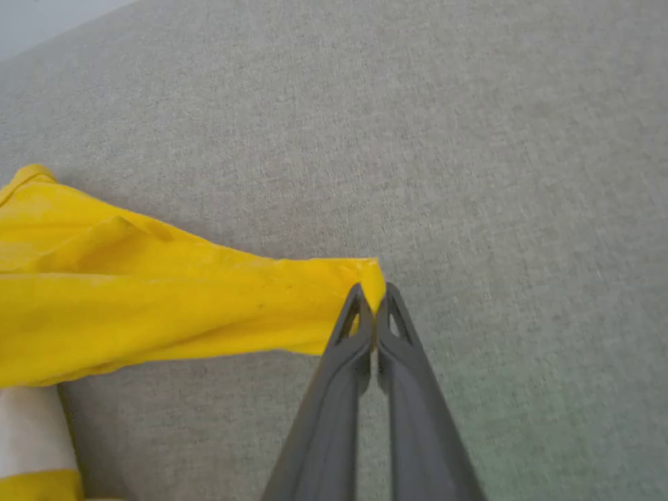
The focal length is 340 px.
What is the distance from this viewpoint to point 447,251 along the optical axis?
0.411 feet

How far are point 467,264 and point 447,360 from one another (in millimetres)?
36

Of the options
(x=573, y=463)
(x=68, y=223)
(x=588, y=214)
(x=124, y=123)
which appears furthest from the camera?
(x=124, y=123)

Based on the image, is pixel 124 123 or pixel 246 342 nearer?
pixel 246 342

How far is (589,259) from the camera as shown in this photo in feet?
0.36

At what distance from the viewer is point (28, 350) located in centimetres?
13.2

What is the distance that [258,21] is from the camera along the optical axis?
224 mm

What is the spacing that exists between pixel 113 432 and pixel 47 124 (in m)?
0.20

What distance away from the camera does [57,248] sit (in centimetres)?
14.7

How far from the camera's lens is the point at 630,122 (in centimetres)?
13.0

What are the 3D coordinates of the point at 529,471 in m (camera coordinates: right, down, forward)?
(0.059, 0.067, 0.092)

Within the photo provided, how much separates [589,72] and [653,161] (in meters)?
0.05

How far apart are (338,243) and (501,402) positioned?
82 mm

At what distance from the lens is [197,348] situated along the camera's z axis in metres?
0.13

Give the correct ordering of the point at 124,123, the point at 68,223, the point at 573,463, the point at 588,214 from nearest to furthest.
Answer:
the point at 573,463
the point at 588,214
the point at 68,223
the point at 124,123

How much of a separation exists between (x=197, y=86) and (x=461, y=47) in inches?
5.66

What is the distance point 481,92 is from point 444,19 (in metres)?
0.06

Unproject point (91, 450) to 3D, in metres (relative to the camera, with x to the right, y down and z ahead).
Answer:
(-0.094, 0.078, 0.137)

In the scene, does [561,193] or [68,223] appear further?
[68,223]

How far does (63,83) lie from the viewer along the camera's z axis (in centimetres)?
25.7

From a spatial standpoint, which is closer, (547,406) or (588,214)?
(547,406)

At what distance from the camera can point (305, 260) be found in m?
0.13

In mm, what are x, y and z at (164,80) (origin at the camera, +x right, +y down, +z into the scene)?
(-98, -99, 219)
